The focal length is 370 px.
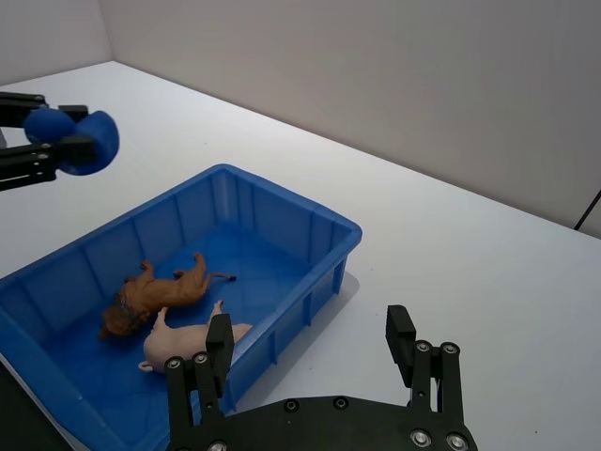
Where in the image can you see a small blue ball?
(103, 137)

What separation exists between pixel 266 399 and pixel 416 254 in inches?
8.91

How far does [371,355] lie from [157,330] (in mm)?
175

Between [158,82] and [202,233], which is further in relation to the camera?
[158,82]

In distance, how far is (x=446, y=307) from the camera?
1.157 ft

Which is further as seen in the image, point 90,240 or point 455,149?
point 455,149

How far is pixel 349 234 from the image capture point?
32.1 cm

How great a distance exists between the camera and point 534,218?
0.47 metres

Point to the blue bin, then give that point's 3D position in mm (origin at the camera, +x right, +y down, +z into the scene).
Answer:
(319, 245), at (20, 19, 361)

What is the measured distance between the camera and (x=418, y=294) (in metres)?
0.36

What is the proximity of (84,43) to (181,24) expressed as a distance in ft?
0.89

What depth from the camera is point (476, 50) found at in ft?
1.41

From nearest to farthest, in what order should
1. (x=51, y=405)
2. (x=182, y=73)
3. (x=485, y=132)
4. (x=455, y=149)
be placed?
1. (x=51, y=405)
2. (x=485, y=132)
3. (x=455, y=149)
4. (x=182, y=73)

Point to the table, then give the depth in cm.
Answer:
[488, 272], 39.0 cm

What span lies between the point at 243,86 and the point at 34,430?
0.58 m

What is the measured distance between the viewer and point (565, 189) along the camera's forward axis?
0.44m

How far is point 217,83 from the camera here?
703 mm

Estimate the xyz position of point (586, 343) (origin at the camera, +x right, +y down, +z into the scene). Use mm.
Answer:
(257, 105, 327)

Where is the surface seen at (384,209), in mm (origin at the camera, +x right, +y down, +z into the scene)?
(109, -21, 470)

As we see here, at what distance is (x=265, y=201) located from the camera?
377mm
